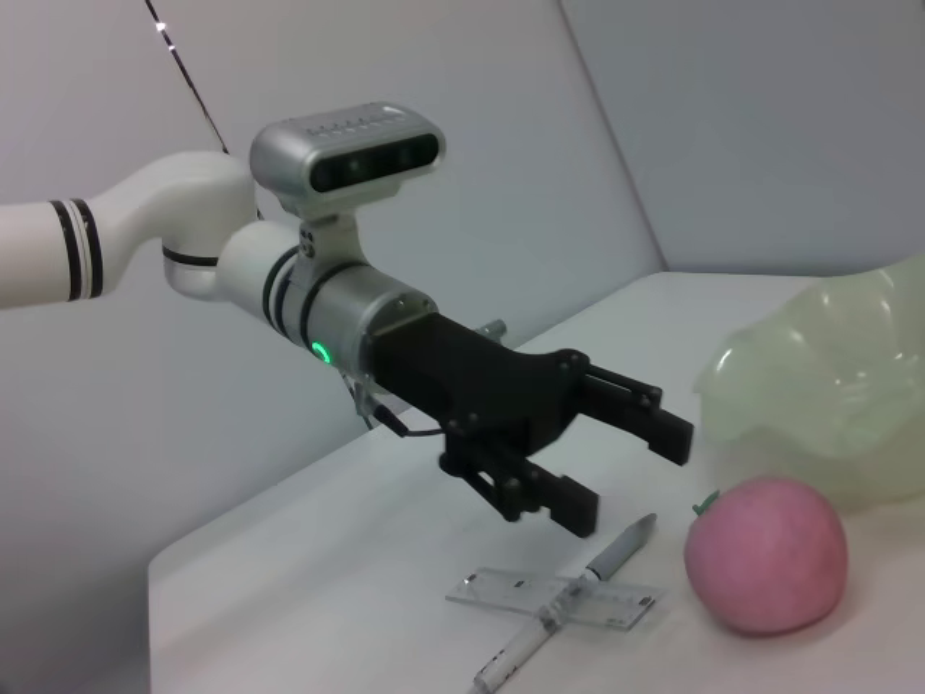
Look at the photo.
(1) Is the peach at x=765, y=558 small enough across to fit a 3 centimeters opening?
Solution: No.
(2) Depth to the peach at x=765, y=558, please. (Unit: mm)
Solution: 348 millimeters.
